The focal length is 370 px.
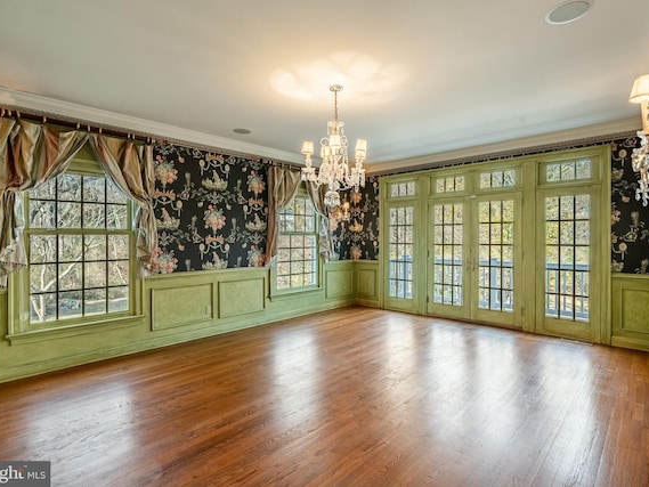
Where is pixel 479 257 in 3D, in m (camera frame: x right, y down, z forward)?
(2.52, 0.22, 5.97)

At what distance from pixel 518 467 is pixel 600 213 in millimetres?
3952

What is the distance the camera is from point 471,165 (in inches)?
237

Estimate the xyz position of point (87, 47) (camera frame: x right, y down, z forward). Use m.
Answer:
(-1.81, -1.50, 2.91)

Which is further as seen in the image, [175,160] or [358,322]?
[358,322]

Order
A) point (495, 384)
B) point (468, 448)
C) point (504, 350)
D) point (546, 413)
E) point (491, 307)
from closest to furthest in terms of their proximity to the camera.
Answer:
point (468, 448) → point (546, 413) → point (495, 384) → point (504, 350) → point (491, 307)

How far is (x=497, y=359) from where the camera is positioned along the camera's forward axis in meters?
4.21

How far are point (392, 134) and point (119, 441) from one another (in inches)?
180

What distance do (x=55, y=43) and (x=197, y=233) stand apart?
2864 millimetres

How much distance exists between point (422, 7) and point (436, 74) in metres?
1.02

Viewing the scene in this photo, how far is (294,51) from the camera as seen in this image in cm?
292

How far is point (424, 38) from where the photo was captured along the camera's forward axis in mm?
2690

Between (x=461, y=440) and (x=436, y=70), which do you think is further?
(x=436, y=70)

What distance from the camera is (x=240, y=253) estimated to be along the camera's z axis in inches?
233

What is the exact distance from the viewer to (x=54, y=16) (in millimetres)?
2527

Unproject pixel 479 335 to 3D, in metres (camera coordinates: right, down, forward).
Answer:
(2.20, 1.31, 5.23)

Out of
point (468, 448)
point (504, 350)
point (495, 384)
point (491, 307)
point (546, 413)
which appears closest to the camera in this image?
point (468, 448)

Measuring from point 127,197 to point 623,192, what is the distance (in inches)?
248

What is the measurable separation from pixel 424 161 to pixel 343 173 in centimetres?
314

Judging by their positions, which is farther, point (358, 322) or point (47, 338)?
point (358, 322)

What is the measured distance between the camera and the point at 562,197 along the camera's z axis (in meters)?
5.17

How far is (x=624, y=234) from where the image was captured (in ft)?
15.3

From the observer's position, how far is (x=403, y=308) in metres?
6.96
